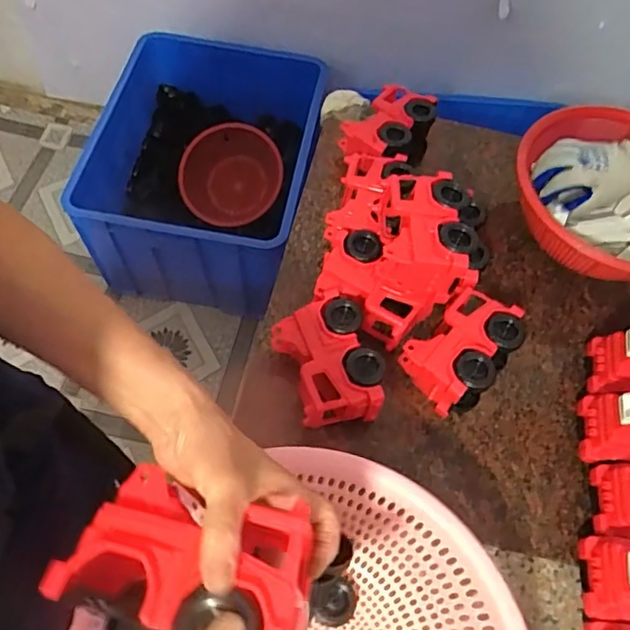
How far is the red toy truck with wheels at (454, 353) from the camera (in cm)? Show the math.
Edge pixels: (421, 394), (520, 307)
True span ≈ 16.5 cm
Span in the image = √((520 - 421)² + (394 - 307)²) = 132 px
Focal length ≈ 570 px
Depth = focal length × true span / span in the image = 570 × 16.5 / 132 = 71.2 cm
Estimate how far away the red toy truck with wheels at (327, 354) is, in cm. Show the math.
Edge pixels: (314, 300), (366, 421)
True span ≈ 15.8 cm
Span in the image = √((366 - 314)² + (421 - 300)²) = 132 px
Depth = focal length × true span / span in the image = 570 × 15.8 / 132 = 68.2 cm
